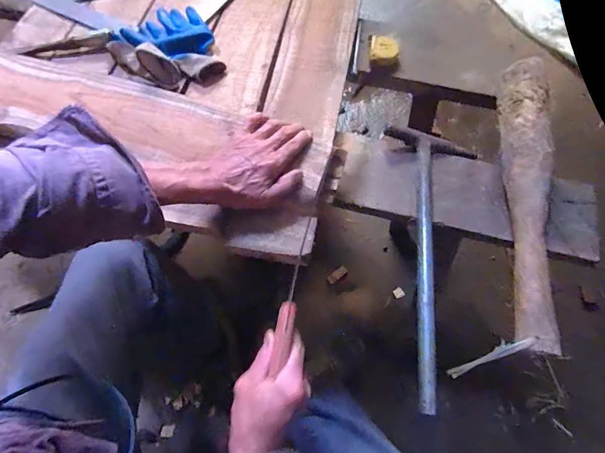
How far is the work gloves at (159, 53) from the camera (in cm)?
58.2
